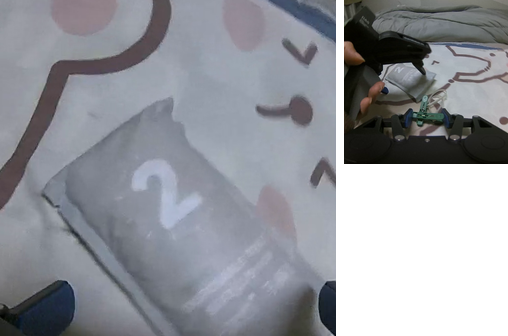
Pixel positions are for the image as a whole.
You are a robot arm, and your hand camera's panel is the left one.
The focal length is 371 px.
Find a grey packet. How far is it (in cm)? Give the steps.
Pixel: (183, 229)
Opposite edges: (136, 308), (257, 210)
Apparent size = sqrt((257 - 136)**2 + (308 - 210)**2) = 156 px
Actual size ~ 6.6 cm
Distance = focal length * actual size / apparent size = 371 * 6.6 / 156 = 15.7 cm
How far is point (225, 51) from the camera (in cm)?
21.0
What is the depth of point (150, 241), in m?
0.148
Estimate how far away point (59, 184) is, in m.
0.161
